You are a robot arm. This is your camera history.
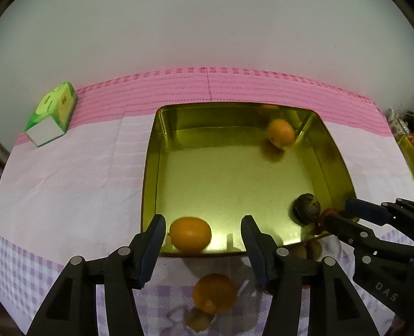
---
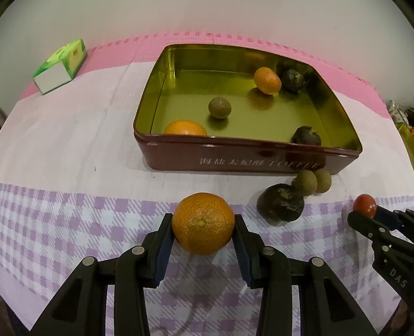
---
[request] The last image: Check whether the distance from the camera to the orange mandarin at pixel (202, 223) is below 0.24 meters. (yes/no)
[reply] yes
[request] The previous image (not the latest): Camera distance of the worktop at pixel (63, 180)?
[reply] approximately 0.200 meters
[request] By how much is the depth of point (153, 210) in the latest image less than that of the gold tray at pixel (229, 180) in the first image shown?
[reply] 0.067 meters
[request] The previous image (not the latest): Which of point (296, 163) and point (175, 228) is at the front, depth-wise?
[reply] point (175, 228)
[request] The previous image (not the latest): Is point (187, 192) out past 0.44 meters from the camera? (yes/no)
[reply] no
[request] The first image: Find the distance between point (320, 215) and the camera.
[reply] approximately 0.169 meters
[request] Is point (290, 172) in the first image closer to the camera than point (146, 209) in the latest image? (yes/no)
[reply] no
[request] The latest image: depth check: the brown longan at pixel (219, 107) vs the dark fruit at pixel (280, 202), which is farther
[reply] the brown longan
